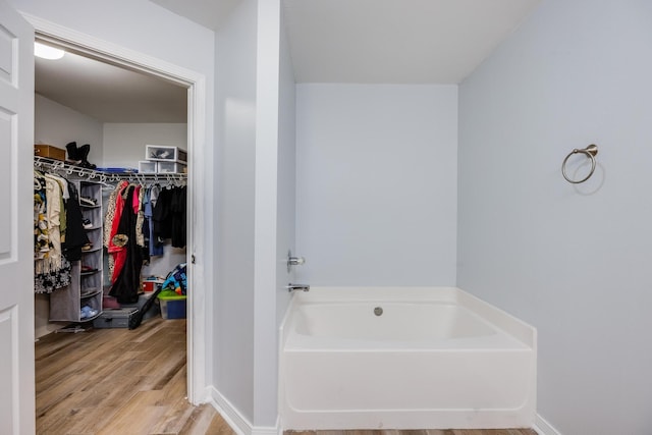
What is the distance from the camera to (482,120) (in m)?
1.93

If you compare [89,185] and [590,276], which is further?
[89,185]

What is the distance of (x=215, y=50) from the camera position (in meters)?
1.66

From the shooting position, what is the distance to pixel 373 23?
5.21ft

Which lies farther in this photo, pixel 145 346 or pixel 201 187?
pixel 145 346

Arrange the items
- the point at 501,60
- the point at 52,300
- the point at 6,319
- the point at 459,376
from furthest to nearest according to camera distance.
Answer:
1. the point at 52,300
2. the point at 501,60
3. the point at 459,376
4. the point at 6,319

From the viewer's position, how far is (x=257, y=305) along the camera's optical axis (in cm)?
135

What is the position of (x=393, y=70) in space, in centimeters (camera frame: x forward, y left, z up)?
(206, -50, 109)

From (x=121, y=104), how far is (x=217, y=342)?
2864 mm

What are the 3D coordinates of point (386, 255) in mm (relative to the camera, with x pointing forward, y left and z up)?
(2271, -495, -308)

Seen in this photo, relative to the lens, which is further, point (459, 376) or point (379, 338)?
point (379, 338)

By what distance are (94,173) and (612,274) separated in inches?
163

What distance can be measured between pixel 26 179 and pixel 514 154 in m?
2.39

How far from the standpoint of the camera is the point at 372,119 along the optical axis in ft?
7.42

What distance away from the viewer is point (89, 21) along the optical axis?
4.27 feet

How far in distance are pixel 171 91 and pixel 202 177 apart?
1626mm

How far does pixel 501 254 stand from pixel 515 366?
0.62m

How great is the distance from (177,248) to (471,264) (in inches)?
125

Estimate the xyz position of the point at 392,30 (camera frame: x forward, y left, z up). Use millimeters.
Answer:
(1637, -392, 1102)

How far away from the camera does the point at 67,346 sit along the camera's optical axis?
244cm

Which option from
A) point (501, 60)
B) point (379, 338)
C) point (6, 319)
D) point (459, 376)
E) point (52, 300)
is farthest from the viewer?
point (52, 300)

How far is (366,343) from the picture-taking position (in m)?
1.50

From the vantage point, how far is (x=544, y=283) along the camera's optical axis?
4.63ft
